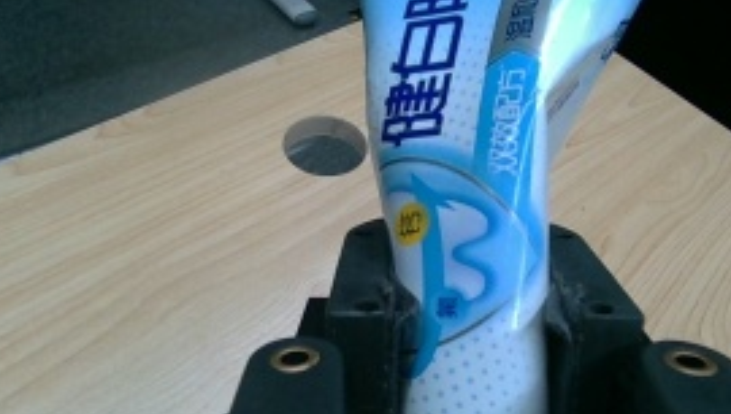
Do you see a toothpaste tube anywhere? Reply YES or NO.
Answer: YES
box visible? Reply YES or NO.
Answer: NO
